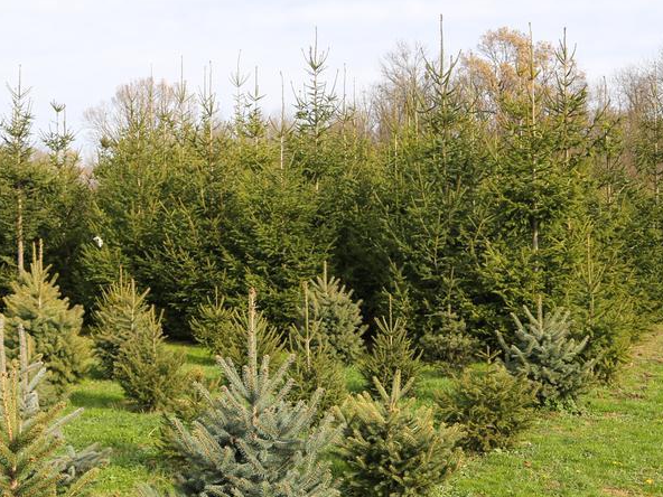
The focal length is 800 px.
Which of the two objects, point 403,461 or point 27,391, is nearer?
point 27,391

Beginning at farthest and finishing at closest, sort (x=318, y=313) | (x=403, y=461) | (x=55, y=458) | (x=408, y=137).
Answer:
(x=408, y=137) > (x=318, y=313) > (x=403, y=461) > (x=55, y=458)

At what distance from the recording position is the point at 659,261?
60.0ft

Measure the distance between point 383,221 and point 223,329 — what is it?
3.78m

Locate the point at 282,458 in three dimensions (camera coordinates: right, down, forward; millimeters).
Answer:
(-370, 1564, 5933)

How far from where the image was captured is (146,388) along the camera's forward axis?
10.7 meters

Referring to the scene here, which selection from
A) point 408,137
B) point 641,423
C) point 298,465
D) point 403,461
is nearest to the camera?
point 298,465

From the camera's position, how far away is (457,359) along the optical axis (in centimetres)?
1299

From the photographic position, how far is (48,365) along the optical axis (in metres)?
10.6

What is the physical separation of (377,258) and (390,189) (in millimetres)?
1263

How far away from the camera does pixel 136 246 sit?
1690cm

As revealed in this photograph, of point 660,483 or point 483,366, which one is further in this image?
point 483,366

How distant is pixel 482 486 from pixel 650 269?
36.3 feet

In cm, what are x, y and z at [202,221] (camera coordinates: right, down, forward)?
(-267, -56, 1634)

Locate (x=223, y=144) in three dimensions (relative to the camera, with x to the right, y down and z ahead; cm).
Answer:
(-238, -225, 1742)

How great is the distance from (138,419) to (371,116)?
2705 centimetres

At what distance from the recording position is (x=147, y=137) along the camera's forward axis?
61.3ft

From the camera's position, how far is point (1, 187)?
17.8m

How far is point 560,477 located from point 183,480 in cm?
438

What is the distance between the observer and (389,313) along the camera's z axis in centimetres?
1299

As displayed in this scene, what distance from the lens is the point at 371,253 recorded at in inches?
592

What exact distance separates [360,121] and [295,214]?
11.0 m

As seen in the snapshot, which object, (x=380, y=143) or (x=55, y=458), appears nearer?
(x=55, y=458)
